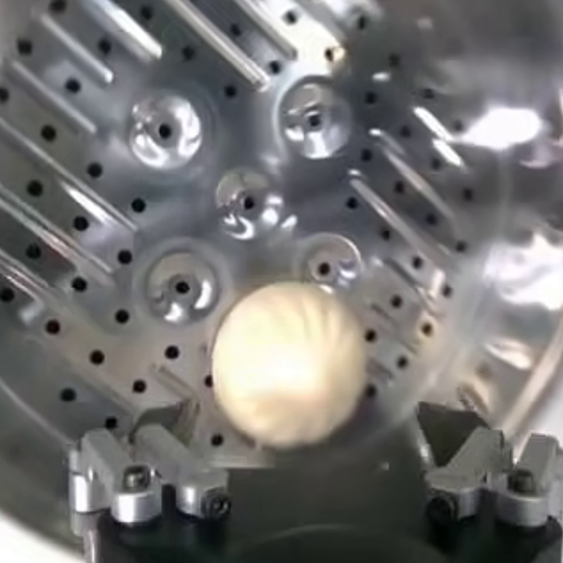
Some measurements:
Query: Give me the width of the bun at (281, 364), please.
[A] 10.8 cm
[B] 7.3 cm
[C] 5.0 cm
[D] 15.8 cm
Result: [B]
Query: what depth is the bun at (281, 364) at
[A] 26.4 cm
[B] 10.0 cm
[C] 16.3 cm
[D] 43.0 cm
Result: [A]
